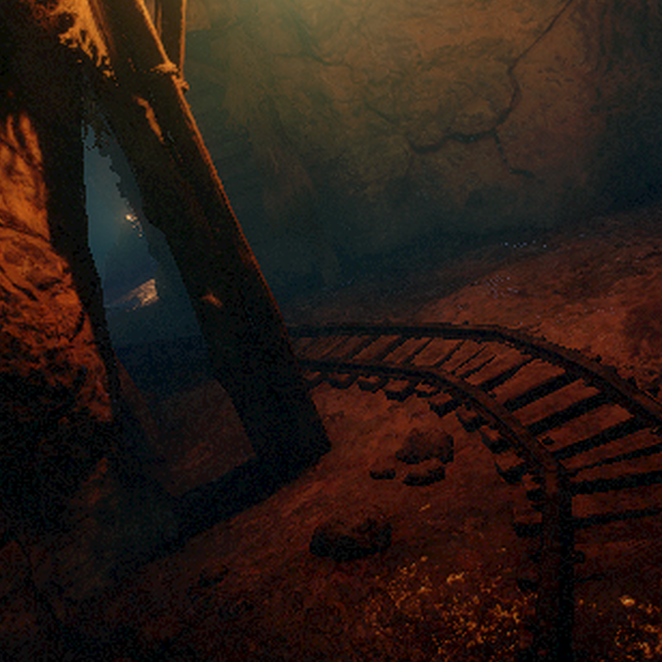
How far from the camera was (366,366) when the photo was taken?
20.2 feet

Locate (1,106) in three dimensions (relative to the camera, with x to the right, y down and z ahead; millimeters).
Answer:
(-1957, -1341, 3962)

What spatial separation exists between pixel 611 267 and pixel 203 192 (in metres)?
3.93

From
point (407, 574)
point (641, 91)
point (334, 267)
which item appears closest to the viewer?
point (407, 574)

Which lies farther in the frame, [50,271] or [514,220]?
[514,220]

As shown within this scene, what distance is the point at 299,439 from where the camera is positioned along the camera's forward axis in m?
5.22

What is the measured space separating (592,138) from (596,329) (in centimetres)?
363

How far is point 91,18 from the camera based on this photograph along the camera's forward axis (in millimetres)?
4133

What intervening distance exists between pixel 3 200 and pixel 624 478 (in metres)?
3.76

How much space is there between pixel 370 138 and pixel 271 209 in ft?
5.50

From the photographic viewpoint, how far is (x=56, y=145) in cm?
435

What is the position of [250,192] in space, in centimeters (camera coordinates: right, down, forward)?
(-118, -206, 995)

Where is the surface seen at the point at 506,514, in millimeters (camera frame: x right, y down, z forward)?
(966, 997, 3899)

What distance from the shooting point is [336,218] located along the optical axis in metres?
10.3

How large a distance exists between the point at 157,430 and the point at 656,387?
13.9 feet

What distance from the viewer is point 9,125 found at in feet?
13.2

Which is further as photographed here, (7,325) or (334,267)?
(334,267)

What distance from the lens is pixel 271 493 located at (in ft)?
17.0

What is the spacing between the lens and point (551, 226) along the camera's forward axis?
835 cm

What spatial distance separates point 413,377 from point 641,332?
176 centimetres

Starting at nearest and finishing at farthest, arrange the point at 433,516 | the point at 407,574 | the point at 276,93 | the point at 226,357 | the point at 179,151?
the point at 407,574 < the point at 433,516 < the point at 179,151 < the point at 226,357 < the point at 276,93

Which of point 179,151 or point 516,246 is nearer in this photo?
point 179,151

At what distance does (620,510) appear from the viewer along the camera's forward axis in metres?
3.51
